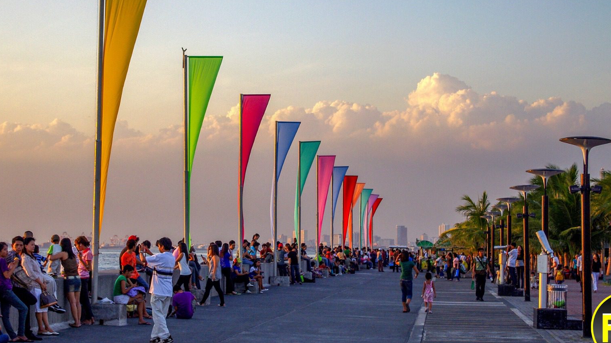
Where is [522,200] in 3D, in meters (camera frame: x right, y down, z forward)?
(13.87, 1.84, 51.99)

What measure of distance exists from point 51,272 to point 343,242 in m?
45.6

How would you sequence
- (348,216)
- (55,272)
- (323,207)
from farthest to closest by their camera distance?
(348,216), (323,207), (55,272)

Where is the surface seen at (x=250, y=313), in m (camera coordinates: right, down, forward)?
(-1.32, 3.38, 19.25)

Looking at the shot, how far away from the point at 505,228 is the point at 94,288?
5749cm

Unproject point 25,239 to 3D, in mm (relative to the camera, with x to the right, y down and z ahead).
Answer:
(-4588, 1110, 13144)

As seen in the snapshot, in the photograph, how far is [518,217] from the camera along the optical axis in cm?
2767

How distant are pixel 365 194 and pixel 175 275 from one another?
49.9 meters

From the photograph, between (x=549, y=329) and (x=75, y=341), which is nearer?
(x=75, y=341)

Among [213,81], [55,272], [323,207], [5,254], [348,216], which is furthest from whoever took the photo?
[348,216]

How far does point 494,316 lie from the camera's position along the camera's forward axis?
65.8ft

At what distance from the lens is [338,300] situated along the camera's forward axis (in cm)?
2491

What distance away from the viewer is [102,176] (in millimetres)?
16277

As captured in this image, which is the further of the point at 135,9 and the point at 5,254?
the point at 135,9

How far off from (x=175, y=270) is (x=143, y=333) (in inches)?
207

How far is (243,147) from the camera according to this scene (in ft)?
91.4

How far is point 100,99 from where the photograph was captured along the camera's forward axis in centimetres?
1612

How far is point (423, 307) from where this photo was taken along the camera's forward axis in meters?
22.8

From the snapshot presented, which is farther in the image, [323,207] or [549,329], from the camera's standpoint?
[323,207]

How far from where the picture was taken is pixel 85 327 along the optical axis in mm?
14901

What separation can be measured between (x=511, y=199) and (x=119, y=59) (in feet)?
68.3

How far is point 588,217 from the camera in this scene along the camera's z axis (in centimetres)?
1654

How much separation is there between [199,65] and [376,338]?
34.0 feet
